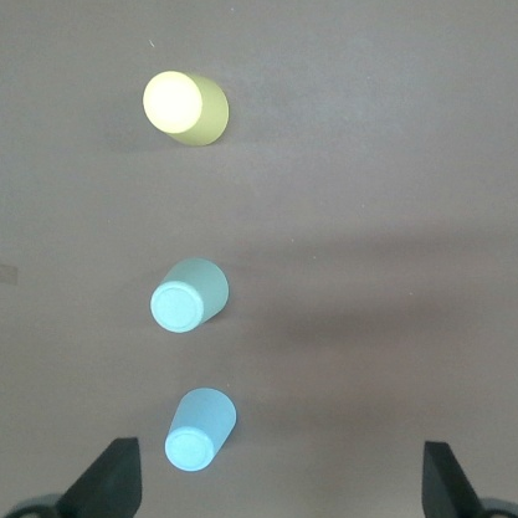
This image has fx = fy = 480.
Q1. Could you tell me how long the blue cup at pixel [204, 421] is in the real world, in centimeters? No need to be exact. Leave out the unit.
A1. 10

Q2. Let me know whether the blue cup at pixel [204, 421] exceeds 13 cm in width. Write 1 for yes and 0 for no.
A2. 0

Q3. Please tell me the depth of the blue cup at pixel [204, 421] as seen from the camera. (in centimeters) No need to be exact. Leave out the unit.
A3. 55

